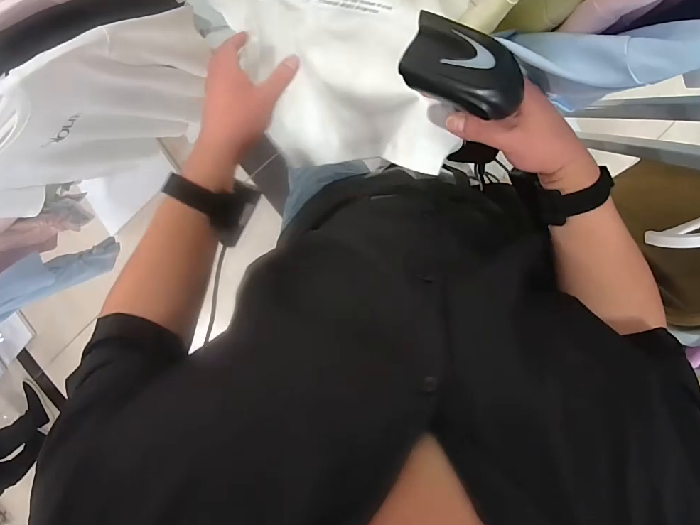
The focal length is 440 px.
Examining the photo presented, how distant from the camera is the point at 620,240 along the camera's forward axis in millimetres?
346

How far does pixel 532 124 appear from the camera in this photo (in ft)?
1.068

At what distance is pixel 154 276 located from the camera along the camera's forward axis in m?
0.374

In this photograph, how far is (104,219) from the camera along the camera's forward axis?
1.475m

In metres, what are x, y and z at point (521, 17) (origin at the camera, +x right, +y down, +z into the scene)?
(0.147, -0.199, 0.303)

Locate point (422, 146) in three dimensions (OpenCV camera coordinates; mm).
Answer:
(65, -103, 379)

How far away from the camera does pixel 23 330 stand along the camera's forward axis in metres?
1.651

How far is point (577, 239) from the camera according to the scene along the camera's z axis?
358mm

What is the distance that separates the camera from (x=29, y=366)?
1778 millimetres

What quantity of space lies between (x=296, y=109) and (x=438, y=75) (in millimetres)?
342

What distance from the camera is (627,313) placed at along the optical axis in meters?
0.338

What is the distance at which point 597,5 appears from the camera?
206 millimetres

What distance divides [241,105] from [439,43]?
0.195 m

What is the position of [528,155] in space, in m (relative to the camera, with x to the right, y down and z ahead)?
(0.149, -0.085, 0.335)
